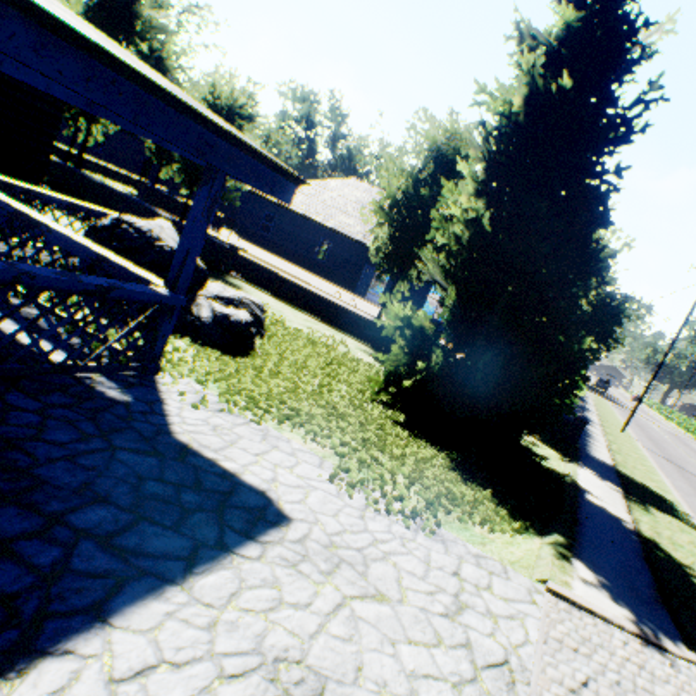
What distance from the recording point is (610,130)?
37.3ft

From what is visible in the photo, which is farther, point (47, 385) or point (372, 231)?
point (372, 231)

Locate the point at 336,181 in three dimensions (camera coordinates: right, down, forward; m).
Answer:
(-0.59, -12.78, 45.43)

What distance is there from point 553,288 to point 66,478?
10149 millimetres

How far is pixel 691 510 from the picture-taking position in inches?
571

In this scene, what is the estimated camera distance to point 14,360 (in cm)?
569

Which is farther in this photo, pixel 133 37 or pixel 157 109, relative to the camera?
pixel 133 37

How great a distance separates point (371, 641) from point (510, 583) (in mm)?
2405

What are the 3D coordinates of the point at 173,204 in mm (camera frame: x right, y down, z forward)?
(-9870, -8076, 34407)

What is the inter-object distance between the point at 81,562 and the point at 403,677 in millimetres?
2224

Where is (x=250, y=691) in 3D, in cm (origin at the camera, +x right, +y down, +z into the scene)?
(-54, 194, 298)

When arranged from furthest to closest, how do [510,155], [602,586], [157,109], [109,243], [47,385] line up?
1. [510,155]
2. [109,243]
3. [602,586]
4. [47,385]
5. [157,109]

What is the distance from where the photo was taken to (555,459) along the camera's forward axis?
13.2m

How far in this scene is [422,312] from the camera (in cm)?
1077

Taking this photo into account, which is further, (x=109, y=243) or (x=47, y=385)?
(x=109, y=243)

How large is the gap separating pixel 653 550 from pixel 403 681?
7.13 m

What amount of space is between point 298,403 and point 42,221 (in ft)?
13.5

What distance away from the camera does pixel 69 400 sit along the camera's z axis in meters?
5.67

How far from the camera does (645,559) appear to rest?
26.1 ft

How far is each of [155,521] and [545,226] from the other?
935cm

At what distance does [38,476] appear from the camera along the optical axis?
4247 millimetres

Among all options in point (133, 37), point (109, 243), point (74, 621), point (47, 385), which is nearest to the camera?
point (74, 621)

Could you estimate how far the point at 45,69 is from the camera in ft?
13.8
